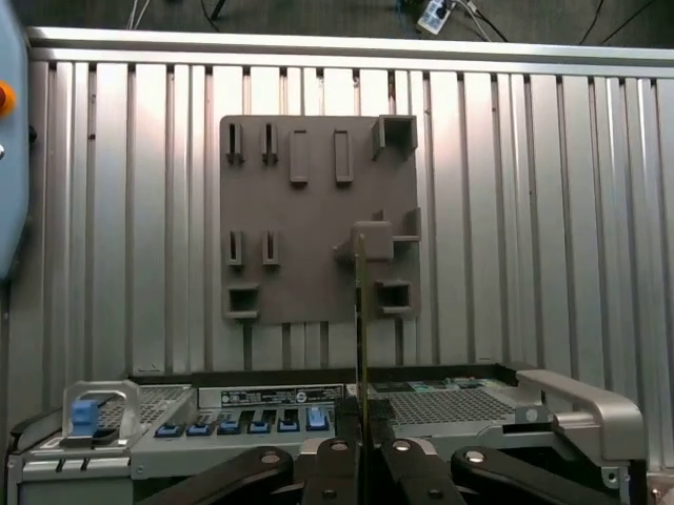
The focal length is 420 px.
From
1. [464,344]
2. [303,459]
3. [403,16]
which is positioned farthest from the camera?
[403,16]

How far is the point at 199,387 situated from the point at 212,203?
186 millimetres

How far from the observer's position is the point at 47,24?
1.27m

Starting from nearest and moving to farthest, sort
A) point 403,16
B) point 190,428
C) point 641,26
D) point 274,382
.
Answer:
point 190,428 → point 274,382 → point 403,16 → point 641,26

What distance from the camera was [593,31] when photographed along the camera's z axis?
4.721 feet

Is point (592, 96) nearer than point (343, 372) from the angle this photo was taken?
No

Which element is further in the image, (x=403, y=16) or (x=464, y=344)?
(x=403, y=16)

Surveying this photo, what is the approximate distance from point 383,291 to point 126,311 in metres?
0.26

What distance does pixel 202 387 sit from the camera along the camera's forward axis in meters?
0.41

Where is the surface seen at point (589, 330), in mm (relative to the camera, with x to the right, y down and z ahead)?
(285, 81, 464)

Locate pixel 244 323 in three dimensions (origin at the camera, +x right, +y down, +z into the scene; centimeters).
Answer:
(-9.3, 6.7, 43.0)

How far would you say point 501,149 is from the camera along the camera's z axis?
0.47 m

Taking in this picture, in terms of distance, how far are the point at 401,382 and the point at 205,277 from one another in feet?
0.74

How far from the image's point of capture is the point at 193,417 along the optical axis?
0.38 meters

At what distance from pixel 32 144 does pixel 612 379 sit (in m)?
0.67

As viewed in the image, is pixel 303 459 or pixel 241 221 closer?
pixel 303 459

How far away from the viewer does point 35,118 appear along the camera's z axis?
0.42 meters

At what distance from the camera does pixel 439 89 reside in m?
0.47

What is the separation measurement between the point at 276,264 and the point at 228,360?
0.369 ft

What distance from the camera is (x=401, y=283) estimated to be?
402 mm

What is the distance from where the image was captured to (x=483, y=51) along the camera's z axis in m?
0.47

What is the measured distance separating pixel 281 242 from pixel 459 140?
0.23 meters

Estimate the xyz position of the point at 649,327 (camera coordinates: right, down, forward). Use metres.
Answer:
(0.358, 0.079, 0.470)
